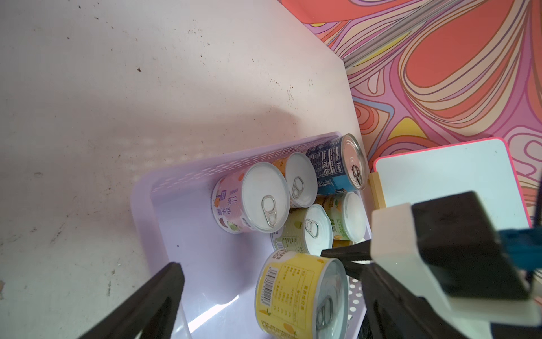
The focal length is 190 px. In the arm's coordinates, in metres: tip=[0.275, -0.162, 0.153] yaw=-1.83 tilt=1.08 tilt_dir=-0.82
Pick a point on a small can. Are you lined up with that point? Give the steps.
Small can: at (302, 287)
Spot straight below the gripper: (173, 260)
Gap right in the image ≈ 0.080 m
Gap up in the image ≈ -0.020 m
Image right, in the arm's axes = (cos(yaw), sin(yaw)) = (cos(-1.83), sin(-1.83)) = (-0.256, -0.967)
Image up, in the arm's axes = (-sin(yaw), cos(yaw)) = (0.967, -0.256)
Move = gap right × image right + gap up × image up = 0.080 × (-0.256, -0.967) + (-0.020) × (0.967, -0.256) = (-0.040, -0.072) m
Target = tip + move = (0.275, -0.162) + (-0.040, -0.072) = (0.235, -0.234) m
Distance to move = √((-0.040)² + (-0.072)²) = 0.082 m
Lined up (within 0.02 m)? 0.082 ≥ 0.02, so no
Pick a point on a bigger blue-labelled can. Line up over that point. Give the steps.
Bigger blue-labelled can: at (337, 158)
Spot straight below the gripper: (173, 260)
Gap right in the image ≈ 0.165 m
Gap up in the image ≈ 0.120 m
Image right, in the arm's axes = (cos(yaw), sin(yaw)) = (cos(-1.83), sin(-1.83)) = (-0.256, -0.967)
Image up, in the arm's axes = (-sin(yaw), cos(yaw)) = (0.967, -0.256)
Move = gap right × image right + gap up × image up = 0.165 × (-0.256, -0.967) + 0.120 × (0.967, -0.256) = (0.074, -0.190) m
Target = tip + move = (0.275, -0.162) + (0.074, -0.190) = (0.349, -0.352) m
Distance to move = √(0.074² + (-0.190)²) = 0.204 m
Lined up before the move (within 0.02 m)? 0.204 ≥ 0.02, so no
